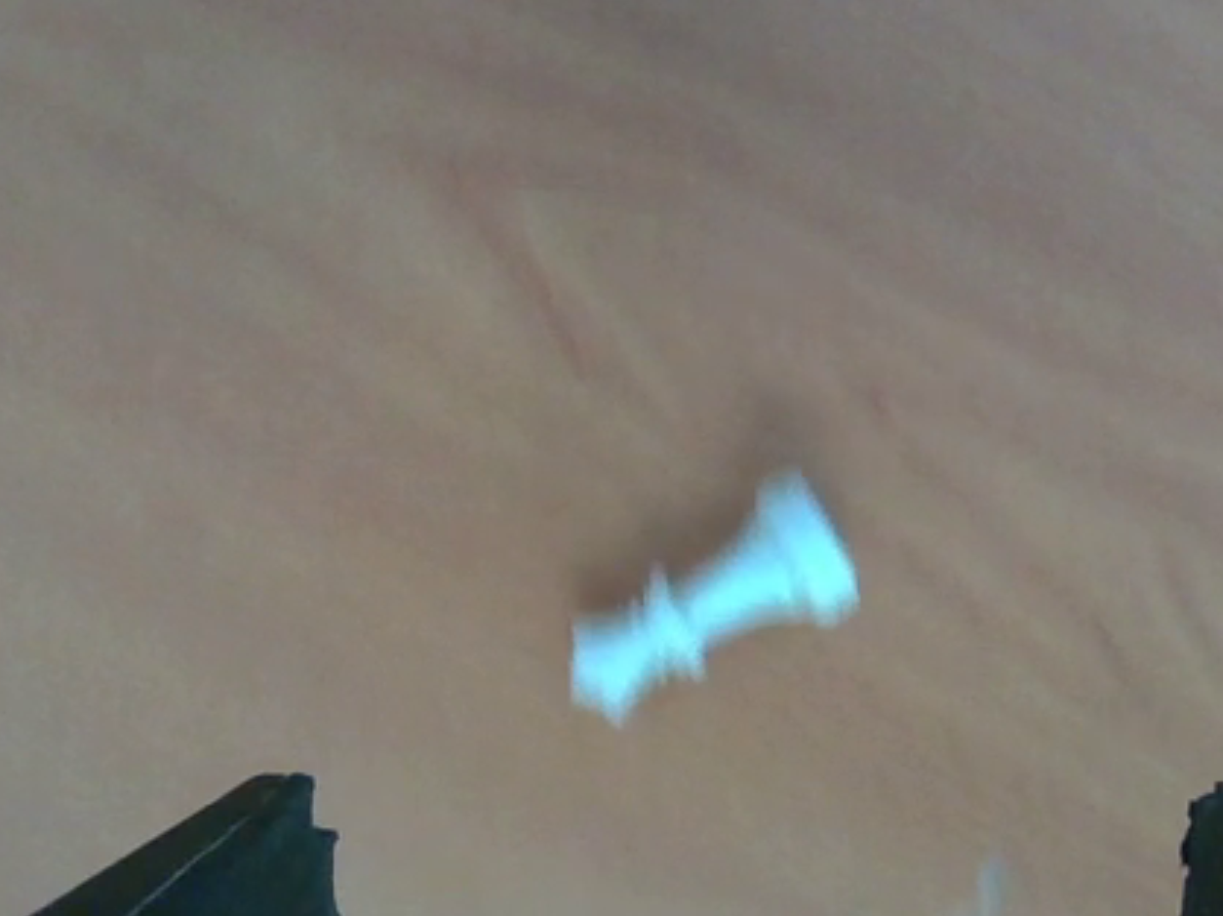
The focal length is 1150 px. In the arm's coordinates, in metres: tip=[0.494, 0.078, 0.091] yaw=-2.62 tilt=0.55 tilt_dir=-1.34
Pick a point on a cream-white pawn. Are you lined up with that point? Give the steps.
Cream-white pawn: at (785, 575)
Spot straight below the gripper: (679, 719)
Error right in the image ≈ 0.016 m
Error up in the image ≈ 0.021 m
Image right, in the arm's axes = (cos(yaw), sin(yaw)) = (cos(-2.62), sin(-2.62)) = (-0.867, -0.498)
Image up, in the arm's axes = (-sin(yaw), cos(yaw)) = (0.498, -0.867)
Move = error right × image right + error up × image up = 0.016 × (-0.867, -0.498) + 0.021 × (0.498, -0.867) = (-0.003, -0.026) m
Goal = tip + move = (0.494, 0.078) + (-0.003, -0.026) = (0.491, 0.052) m
Length of the move = √((-0.003)² + (-0.026)²) = 0.026 m
Lined up (within 0.02 m)? 0.026 ≥ 0.02, so no
